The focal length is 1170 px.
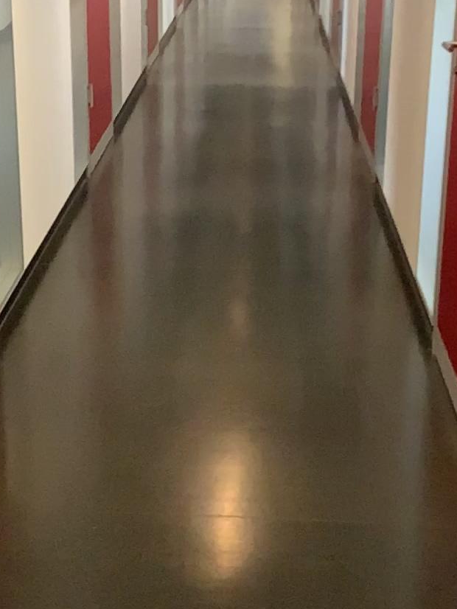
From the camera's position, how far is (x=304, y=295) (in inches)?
175

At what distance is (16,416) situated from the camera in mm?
3466

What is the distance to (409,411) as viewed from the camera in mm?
3558

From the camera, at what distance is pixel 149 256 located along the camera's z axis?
481 cm

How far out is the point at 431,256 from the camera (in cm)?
408

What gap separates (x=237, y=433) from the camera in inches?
134

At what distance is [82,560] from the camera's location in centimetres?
280

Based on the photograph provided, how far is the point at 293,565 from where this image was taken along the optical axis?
2.79 meters

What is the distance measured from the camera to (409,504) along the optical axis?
3.05 meters
